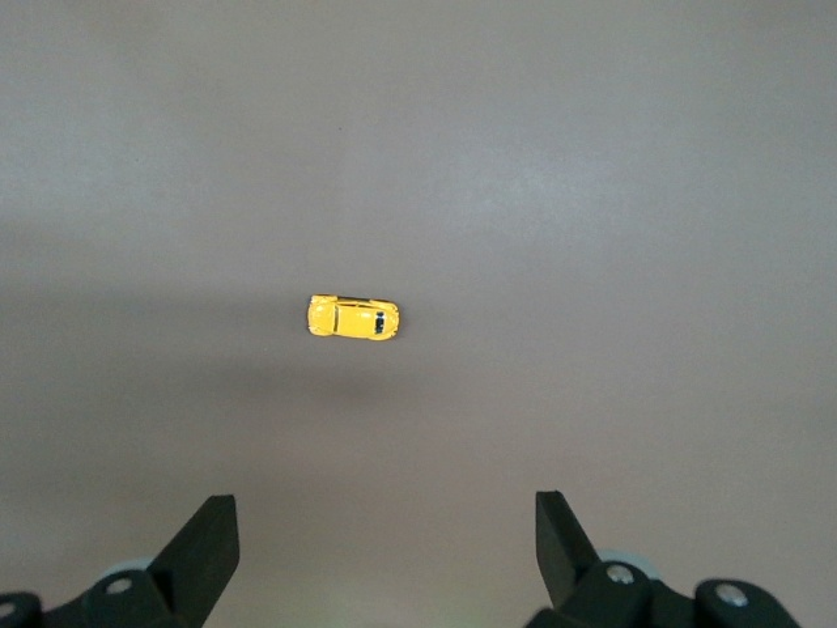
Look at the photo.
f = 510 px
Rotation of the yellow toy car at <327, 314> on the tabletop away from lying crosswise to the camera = 2°
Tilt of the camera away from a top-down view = 9°
